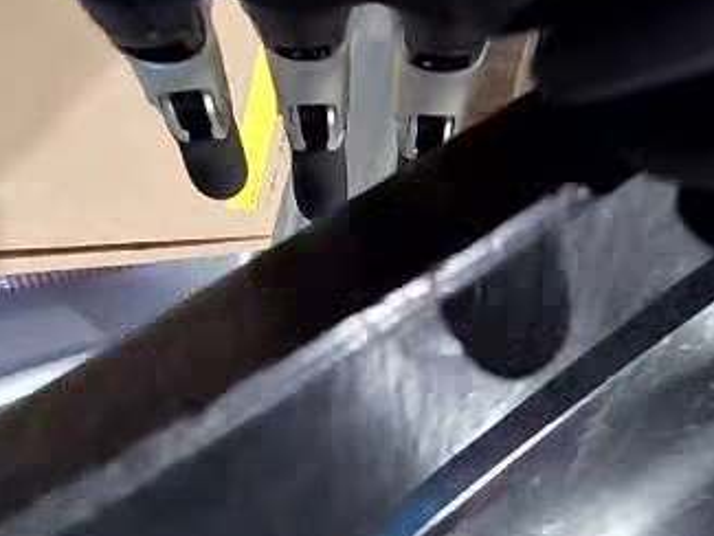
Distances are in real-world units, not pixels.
How long would a straight line from the spot at pixel 517,284 to the spot at pixel 690,34 be?

4.3 cm

How long would a straight line from the spot at pixel 190,67 to the spot at pixel 451,326 be?

6.4 cm

How long would a straight line from the spot at pixel 328,365 to the spot at pixel 238,348 be?

1.2 cm

Which of the spot at pixel 517,284 and the spot at pixel 440,93 is at the front, depth-wise?

the spot at pixel 517,284

How far into the scene is the spot at pixel 328,365, counting from the camera?

8.8 cm

Which is further off, the spot at pixel 451,326 or the spot at pixel 690,34?

the spot at pixel 451,326

Check which of the spot at pixel 238,348 and the spot at pixel 190,67 is farther from the camera.

the spot at pixel 190,67

